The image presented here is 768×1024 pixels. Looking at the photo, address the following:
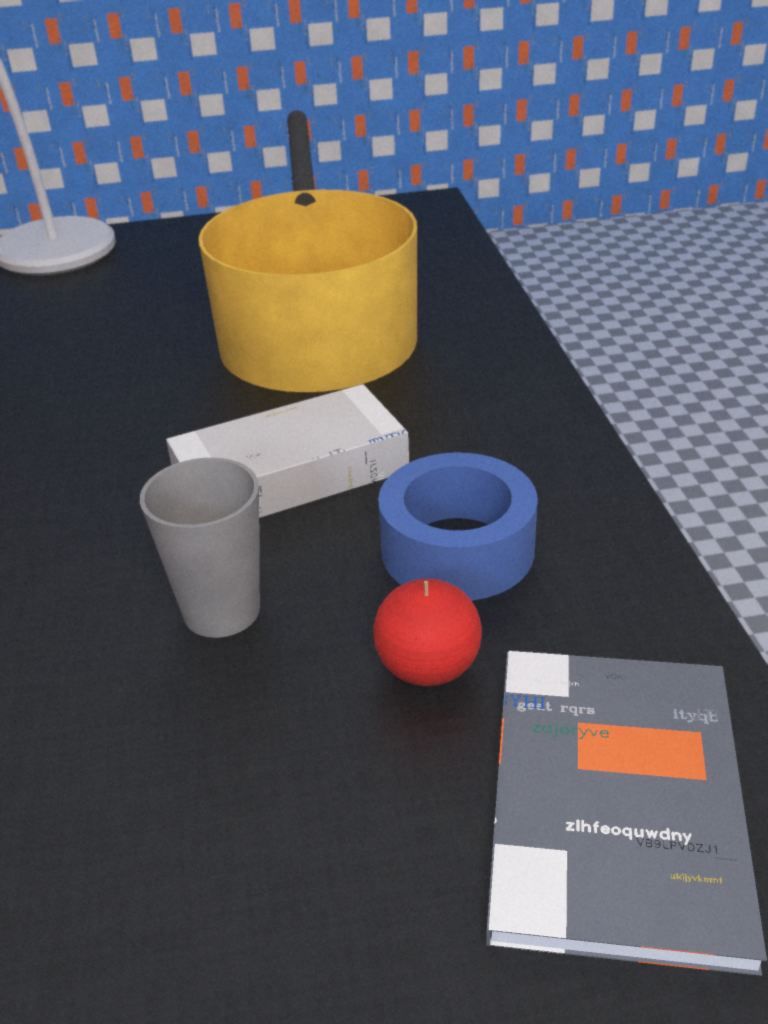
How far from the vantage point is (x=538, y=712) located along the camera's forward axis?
62.2 cm

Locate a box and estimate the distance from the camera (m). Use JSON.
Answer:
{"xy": [306, 447], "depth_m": 0.815}

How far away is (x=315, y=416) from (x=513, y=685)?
0.309 m

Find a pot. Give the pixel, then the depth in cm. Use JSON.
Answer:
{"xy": [316, 309], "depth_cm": 90.4}

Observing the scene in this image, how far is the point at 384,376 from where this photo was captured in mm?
973

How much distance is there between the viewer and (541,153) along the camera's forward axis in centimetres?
324.6

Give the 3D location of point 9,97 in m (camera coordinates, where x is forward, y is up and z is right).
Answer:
(1.119, 0.442, -0.399)

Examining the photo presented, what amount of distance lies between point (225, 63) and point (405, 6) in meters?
0.527

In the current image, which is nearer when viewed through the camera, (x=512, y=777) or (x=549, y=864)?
(x=549, y=864)

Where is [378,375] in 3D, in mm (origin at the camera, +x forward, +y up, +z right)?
(970, 126, -5)

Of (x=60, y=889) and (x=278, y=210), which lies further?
(x=278, y=210)

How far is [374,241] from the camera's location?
105.0 centimetres

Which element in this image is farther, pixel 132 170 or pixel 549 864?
pixel 132 170

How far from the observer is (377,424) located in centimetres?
83.6

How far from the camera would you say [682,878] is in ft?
1.742

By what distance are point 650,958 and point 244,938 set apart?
20.1cm

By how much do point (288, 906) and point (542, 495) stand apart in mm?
389

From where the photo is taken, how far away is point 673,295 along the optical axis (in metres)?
2.950

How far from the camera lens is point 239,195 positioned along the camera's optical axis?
10.393ft
